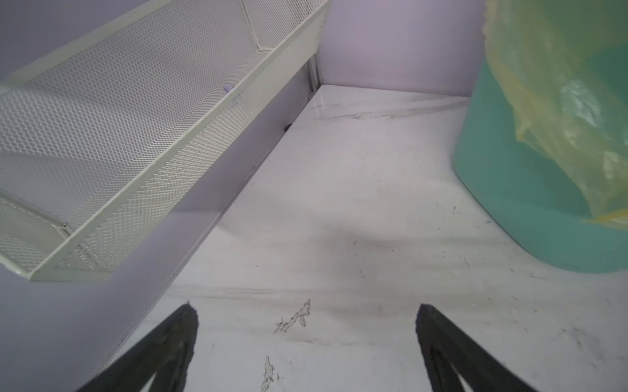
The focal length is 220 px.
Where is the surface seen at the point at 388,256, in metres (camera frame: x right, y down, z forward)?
(0.093, 0.068, 0.257)

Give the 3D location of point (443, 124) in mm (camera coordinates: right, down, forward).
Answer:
(218, -105, 357)

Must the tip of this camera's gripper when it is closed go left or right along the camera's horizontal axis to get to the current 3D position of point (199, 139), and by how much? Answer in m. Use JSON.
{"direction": "left", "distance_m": 0.080}

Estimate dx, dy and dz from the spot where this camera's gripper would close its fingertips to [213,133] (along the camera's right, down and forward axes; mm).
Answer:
(-76, -96, 84)

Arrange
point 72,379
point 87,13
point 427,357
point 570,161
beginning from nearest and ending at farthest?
point 427,357 → point 570,161 → point 87,13 → point 72,379

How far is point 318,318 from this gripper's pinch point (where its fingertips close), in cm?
16.2

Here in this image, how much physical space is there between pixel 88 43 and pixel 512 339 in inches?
17.32

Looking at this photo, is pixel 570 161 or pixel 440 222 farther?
pixel 440 222

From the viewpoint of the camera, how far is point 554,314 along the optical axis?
19.6cm

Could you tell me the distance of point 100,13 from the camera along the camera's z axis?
200 millimetres

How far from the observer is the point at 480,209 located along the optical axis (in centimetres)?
26.3

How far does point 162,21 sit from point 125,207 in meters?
0.201

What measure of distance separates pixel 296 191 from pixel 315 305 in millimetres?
158

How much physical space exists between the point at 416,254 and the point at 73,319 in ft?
1.358

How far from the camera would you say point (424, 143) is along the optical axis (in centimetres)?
34.2

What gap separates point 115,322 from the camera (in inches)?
11.43

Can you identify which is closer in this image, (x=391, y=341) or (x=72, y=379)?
(x=391, y=341)

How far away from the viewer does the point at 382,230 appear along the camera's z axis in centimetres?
27.7

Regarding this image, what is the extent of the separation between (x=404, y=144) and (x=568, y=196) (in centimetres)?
20.4

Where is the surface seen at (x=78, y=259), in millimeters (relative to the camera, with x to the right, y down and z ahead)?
(-130, 35, 125)

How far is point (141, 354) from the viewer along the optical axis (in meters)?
0.068

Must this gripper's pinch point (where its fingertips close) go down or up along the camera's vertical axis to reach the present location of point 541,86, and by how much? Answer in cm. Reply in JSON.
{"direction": "up", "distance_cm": 11.1}

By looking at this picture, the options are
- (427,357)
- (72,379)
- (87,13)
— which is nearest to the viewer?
(427,357)

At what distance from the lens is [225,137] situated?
0.201 meters

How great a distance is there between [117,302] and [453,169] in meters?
0.487

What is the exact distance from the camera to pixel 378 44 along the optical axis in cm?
42.5

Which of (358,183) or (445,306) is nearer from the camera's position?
(445,306)
